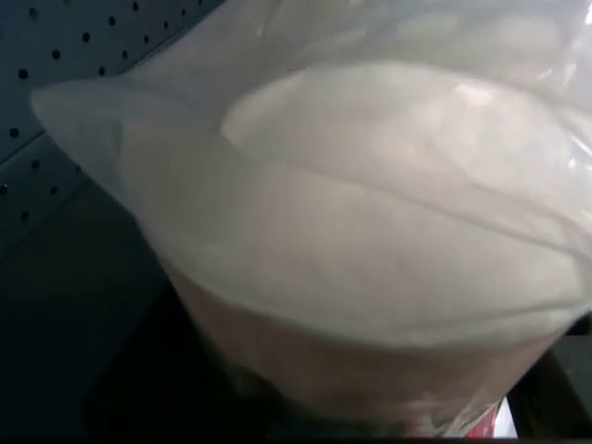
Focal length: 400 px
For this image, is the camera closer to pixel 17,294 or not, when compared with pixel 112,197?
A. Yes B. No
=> A
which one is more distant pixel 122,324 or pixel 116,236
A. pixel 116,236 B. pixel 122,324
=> A
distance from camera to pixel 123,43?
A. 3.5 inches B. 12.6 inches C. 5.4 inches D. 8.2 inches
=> B
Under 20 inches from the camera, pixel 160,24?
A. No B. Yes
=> B
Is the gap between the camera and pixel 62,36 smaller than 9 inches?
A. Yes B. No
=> B
